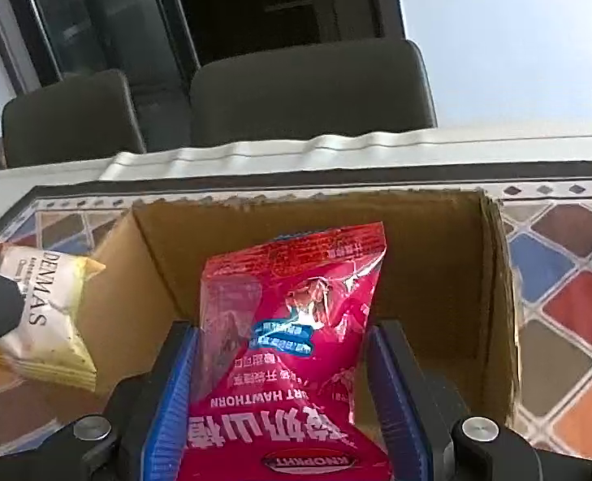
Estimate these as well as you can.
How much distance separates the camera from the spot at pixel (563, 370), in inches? 12.5in
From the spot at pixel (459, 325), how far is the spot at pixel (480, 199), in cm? 10.0cm
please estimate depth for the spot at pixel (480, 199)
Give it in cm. 25.4cm
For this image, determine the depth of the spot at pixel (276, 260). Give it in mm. 129mm
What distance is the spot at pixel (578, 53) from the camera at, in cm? 115.8cm
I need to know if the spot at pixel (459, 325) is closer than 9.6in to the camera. Nope
